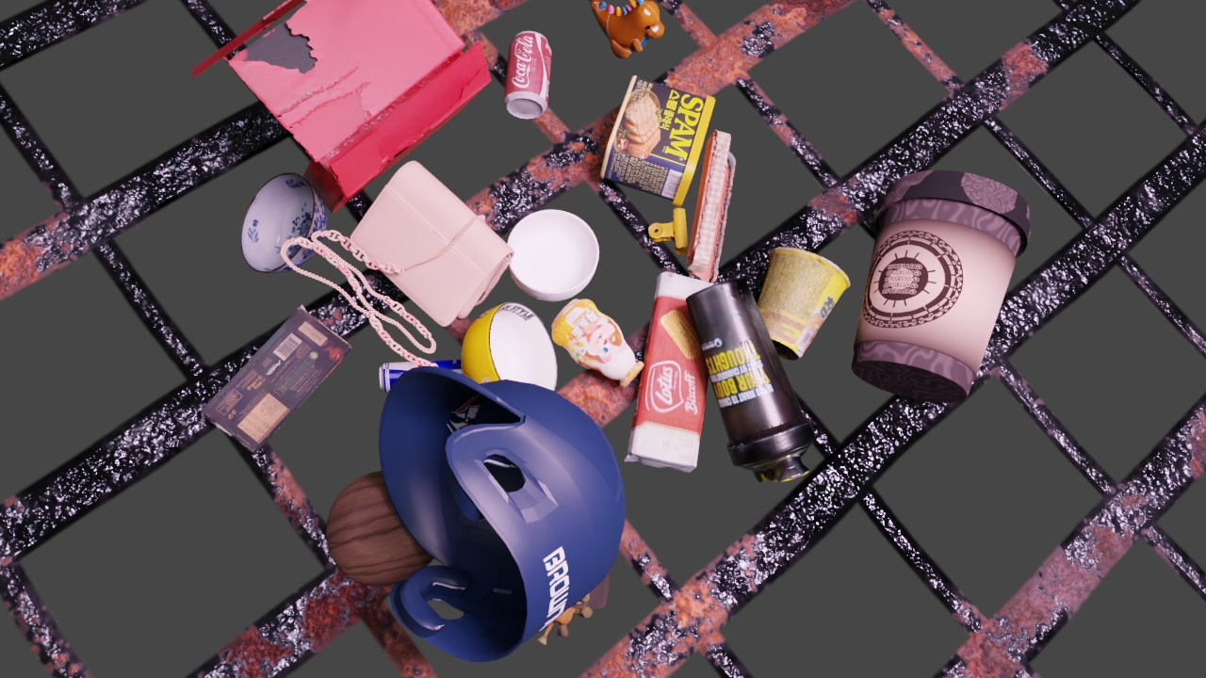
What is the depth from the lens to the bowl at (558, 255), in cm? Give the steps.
Edge pixels: (507, 242), (598, 242)
Actual span across the view ≈ 10.5 cm
Span in the image = 598 - 507 = 91 px
Focal length ≈ 860 px
Depth = focal length · actual span / span in the image = 860 · 10.5 / 91 = 99.2 cm
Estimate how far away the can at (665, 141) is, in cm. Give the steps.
Edge pixels: (673, 88), (640, 190)
Actual span across the view ≈ 13.0 cm
Span in the image = √((673 - 640)² + (190 - 88)²) = 107 px
Depth = focal length · actual span / span in the image = 860 · 13.0 / 107 = 104.5 cm
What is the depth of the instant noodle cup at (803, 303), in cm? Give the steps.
Edge pixels: (837, 265), (779, 353)
Actual span across the view ≈ 12.2 cm
Span in the image = √((837 - 779)² + (353 - 265)²) = 105 px
Depth = focal length · actual span / span in the image = 860 · 12.2 / 105 = 99.9 cm
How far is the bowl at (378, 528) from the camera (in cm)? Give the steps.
Edge pixels: (347, 485), (403, 580)
Actual span across the view ≈ 11.4 cm
Span in the image = √((403 - 347)² + (580 - 485)²) = 110 px
Depth = focal length · actual span / span in the image = 860 · 11.4 / 110 = 89.1 cm
